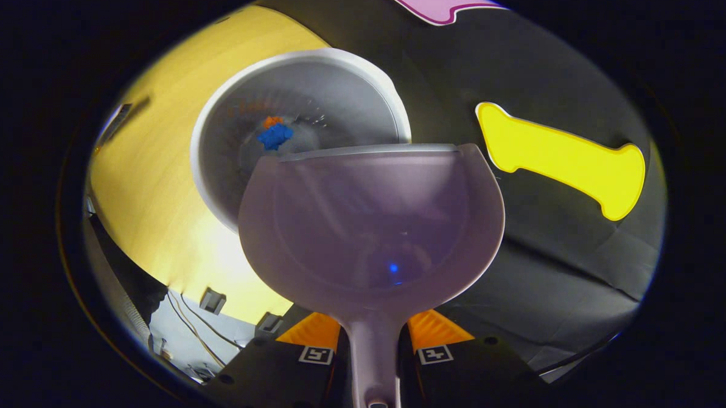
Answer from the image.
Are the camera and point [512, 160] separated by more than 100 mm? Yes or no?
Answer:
yes
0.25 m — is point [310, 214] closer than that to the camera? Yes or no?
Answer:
yes
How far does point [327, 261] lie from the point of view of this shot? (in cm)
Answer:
15.2 cm
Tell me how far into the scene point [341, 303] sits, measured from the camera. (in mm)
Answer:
114 mm
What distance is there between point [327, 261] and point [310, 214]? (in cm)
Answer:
4.8 cm
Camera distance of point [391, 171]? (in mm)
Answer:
160 mm
